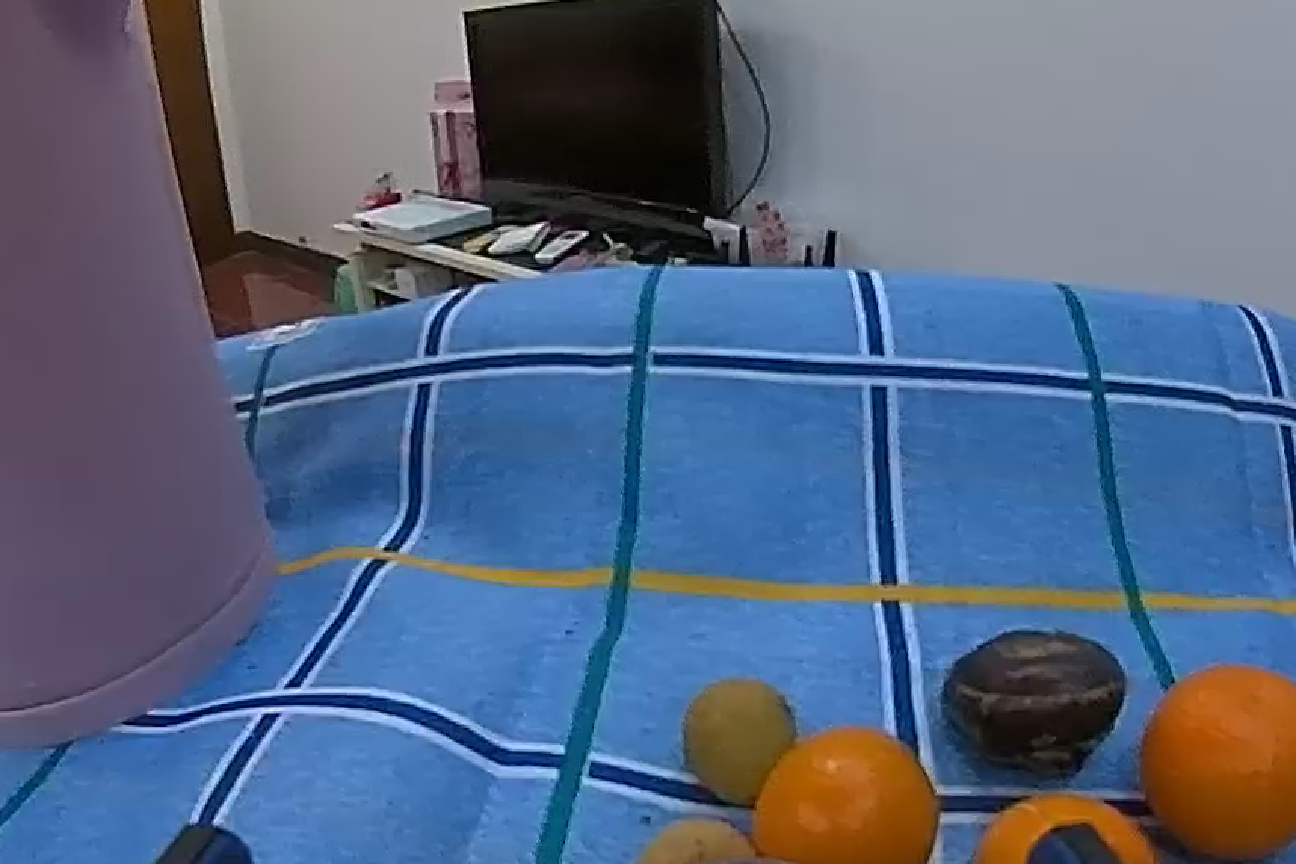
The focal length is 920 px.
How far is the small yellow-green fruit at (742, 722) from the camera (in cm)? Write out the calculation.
True size ≈ 2.6 cm
Opposite edges: (702, 784), (768, 684)
Size in pixels = √((768 - 702)² + (784 - 684)²) = 120 px
Depth = focal length × true size / size in pixels = 920 × 2.6 / 120 = 19.9 cm
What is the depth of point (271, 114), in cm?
326.6
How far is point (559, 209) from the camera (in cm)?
191.8
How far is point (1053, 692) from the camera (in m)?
0.19
